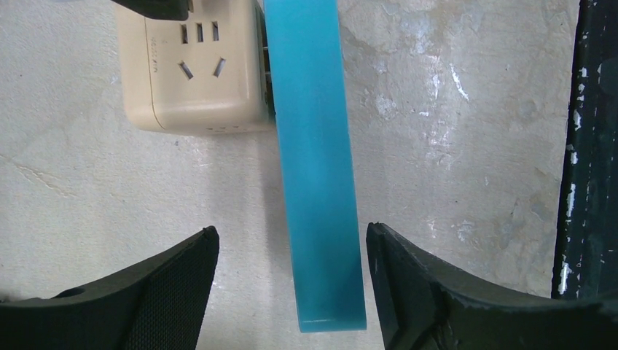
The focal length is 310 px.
If the robot pushed the white plug sideways toward the blue block @ (301,20), would it push to the right or left, as seen by the camera?
Answer: right
Suppose the blue block @ (301,20) was accidentally set down in the white plug's spot. To return it, should it go left or right in this view?
Answer: right
Pushing a blind up over this picture from the bottom, which disappears first: the white plug or the blue block @ (301,20)?
Answer: the white plug
If a loop walks image rows from top to bottom, which of the white plug or the blue block @ (301,20) does it hit first?
Answer: the blue block
